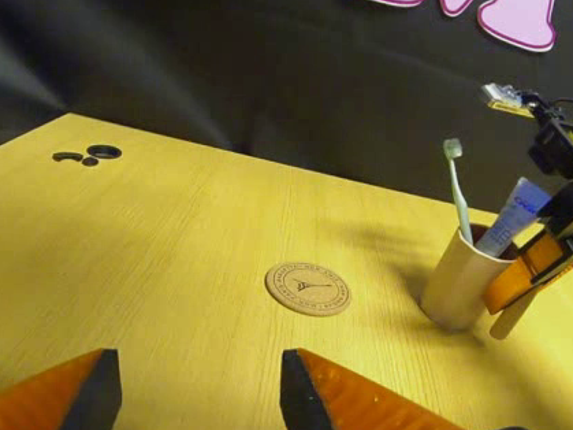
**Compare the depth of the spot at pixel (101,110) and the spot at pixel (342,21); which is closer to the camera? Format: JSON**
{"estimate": "spot at pixel (342,21)"}

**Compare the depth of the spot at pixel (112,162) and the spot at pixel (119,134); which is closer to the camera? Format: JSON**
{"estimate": "spot at pixel (112,162)"}

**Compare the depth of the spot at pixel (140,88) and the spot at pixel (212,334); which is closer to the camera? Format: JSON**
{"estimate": "spot at pixel (212,334)"}

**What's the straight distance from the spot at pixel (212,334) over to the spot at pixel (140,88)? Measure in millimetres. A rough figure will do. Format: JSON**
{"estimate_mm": 507}

